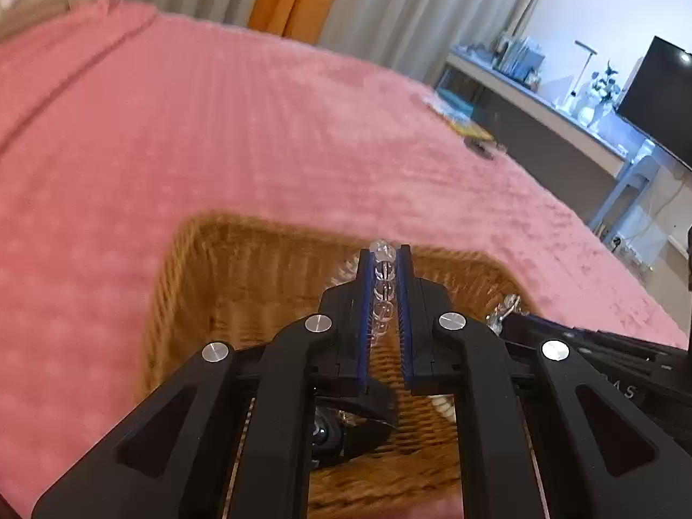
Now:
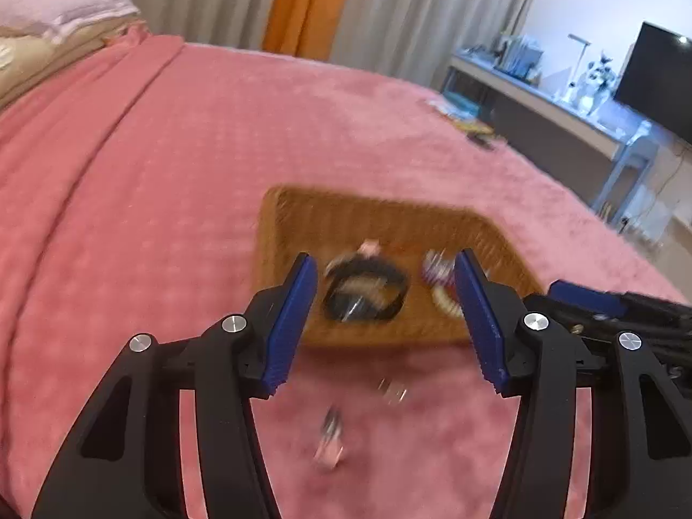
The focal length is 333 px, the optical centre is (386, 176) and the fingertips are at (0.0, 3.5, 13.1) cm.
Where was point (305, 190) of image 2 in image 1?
[244, 221]
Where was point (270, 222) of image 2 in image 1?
[174, 276]
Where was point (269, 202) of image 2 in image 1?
[182, 241]
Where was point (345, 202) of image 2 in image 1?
[303, 241]
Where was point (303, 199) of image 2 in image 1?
[240, 235]
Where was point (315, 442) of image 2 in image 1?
out of view
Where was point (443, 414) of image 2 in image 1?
out of view
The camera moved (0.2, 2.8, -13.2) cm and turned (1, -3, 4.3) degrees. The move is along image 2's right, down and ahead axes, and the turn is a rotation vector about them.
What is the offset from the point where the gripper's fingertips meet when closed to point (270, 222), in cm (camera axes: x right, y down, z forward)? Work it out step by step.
Same point in image 1: (174, 276)
Lens distortion: too large to triangulate
Estimated depth ≈ 28.5 cm
Right of the camera ≈ -10.5 cm
Down from the camera ≈ 4.2 cm
From the fingertips = (right, down, depth) - fingertips = (-10.5, 4.2, 28.5) - (0.0, 3.5, 13.1) = (-10.5, 0.7, 15.4) cm
Would closing now pinch that exact spot? no
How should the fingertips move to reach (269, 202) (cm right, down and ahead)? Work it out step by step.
Same point in image 1: (182, 241)
Lens distortion: too large to triangulate
Estimated depth ≈ 31.0 cm
Right of the camera ≈ -11.4 cm
Down from the camera ≈ 2.5 cm
From the fingertips = (right, down, depth) - fingertips = (-11.4, 2.5, 31.0) - (0.0, 3.5, 13.1) = (-11.4, -1.0, 17.9) cm
Would closing now pinch that exact spot? no
